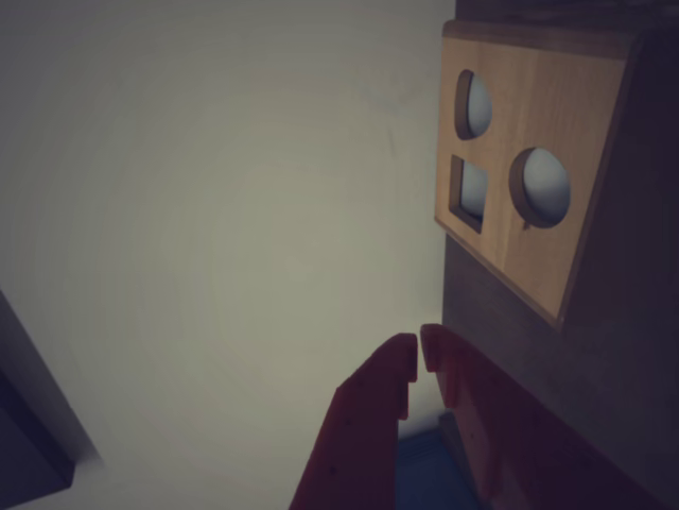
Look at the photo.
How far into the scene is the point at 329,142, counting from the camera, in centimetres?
approx. 61.2 cm

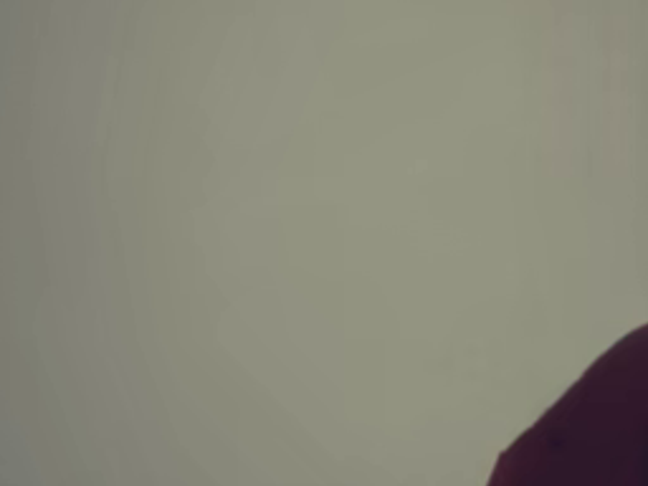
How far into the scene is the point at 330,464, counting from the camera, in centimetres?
approx. 73.0 cm

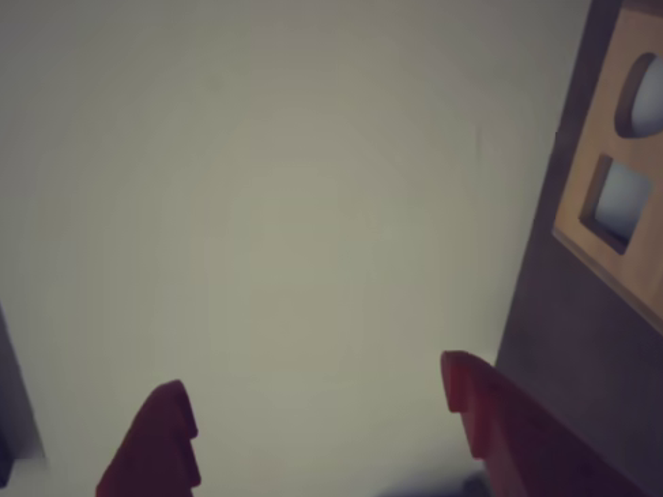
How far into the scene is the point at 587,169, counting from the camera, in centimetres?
approx. 63.4 cm

